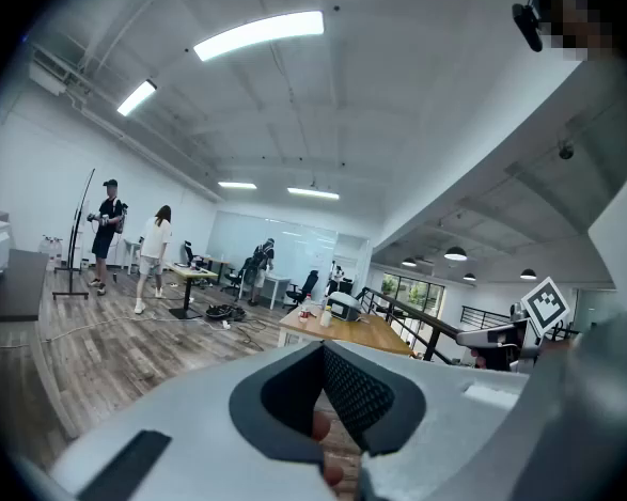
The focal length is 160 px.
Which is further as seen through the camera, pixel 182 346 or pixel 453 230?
pixel 453 230

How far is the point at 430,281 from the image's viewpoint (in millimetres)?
6195

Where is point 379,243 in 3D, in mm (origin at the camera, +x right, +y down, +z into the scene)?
(1677, -201, 3918)

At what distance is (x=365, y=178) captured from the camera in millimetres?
3703

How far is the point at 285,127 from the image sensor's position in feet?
9.836

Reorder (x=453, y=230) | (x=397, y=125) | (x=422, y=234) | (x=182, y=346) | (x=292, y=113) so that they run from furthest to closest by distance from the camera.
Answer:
(x=422, y=234) > (x=453, y=230) > (x=292, y=113) > (x=397, y=125) > (x=182, y=346)

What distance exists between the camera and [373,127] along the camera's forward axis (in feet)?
8.124

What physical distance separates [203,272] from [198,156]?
406.5 cm

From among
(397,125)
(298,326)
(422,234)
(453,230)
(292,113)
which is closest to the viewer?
(298,326)

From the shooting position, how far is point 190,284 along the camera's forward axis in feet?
7.273

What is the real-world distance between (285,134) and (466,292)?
9207 millimetres

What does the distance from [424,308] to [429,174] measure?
679.1cm

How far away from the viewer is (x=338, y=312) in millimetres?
1513

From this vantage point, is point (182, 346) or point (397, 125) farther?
point (397, 125)

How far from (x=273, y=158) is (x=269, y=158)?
0.137m

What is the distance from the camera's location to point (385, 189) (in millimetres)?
3953

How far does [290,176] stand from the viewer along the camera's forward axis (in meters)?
4.620

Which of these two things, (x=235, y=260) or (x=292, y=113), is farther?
(x=235, y=260)

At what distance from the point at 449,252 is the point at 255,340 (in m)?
4.186

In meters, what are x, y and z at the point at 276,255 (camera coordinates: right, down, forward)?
(-1.144, 0.159, 4.903)

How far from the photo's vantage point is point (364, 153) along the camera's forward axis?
3202mm

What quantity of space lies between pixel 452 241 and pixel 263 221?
6.887 m

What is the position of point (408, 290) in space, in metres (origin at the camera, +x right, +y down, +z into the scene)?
(4.268, 1.757, 6.469)
